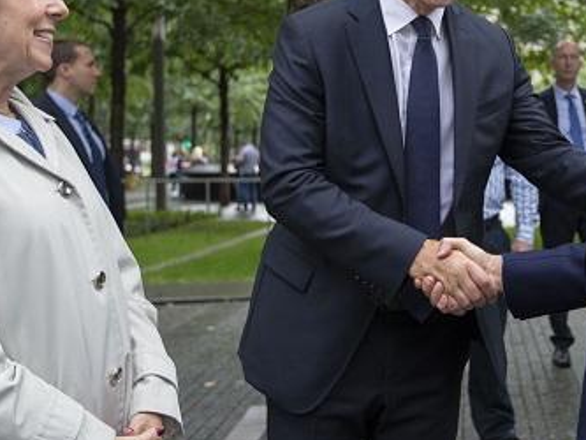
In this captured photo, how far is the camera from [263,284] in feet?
10.5

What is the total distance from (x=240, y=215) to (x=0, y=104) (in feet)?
90.2

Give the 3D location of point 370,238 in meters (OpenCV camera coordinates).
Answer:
(0.18, 0.04, 2.89)

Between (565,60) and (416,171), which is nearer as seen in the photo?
(416,171)

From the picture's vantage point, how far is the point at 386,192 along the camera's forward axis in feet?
10.0

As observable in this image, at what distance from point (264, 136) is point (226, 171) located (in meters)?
33.5

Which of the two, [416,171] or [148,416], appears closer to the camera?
[148,416]

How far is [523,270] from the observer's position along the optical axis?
290 centimetres

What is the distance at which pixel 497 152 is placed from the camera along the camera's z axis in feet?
10.8

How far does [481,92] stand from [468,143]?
153mm

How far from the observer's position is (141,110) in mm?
51789

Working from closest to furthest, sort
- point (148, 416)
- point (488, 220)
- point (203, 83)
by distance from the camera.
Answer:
point (148, 416) → point (488, 220) → point (203, 83)

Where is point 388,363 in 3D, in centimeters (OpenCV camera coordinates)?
(24, 36, 310)

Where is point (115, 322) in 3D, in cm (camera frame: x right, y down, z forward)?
(-36, 21, 254)

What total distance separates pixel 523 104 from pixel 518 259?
2.17 feet

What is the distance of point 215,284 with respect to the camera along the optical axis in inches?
542

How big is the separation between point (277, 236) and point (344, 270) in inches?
10.1

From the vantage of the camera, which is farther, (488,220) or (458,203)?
(488,220)

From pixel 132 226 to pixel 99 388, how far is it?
68.9 ft

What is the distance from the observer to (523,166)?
11.3 feet

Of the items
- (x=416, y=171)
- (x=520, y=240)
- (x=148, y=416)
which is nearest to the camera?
(x=148, y=416)

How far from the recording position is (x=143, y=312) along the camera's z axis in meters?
2.84

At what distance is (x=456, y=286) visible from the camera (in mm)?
2864
